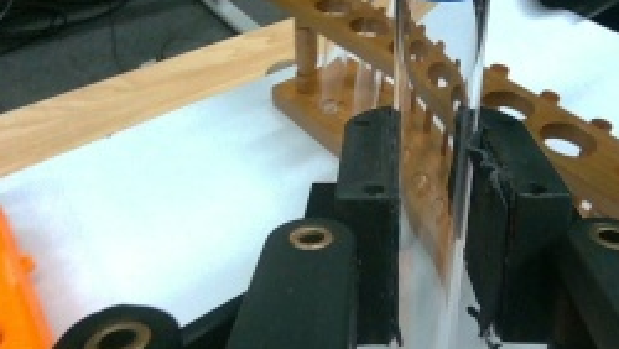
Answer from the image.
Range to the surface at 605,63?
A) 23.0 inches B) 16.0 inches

B

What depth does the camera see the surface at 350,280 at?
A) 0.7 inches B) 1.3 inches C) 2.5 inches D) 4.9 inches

C

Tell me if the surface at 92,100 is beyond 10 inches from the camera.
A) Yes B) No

A

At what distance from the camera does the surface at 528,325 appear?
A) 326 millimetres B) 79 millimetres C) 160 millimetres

B

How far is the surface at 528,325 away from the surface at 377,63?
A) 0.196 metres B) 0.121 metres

A

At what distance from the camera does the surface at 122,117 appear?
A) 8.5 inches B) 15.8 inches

B

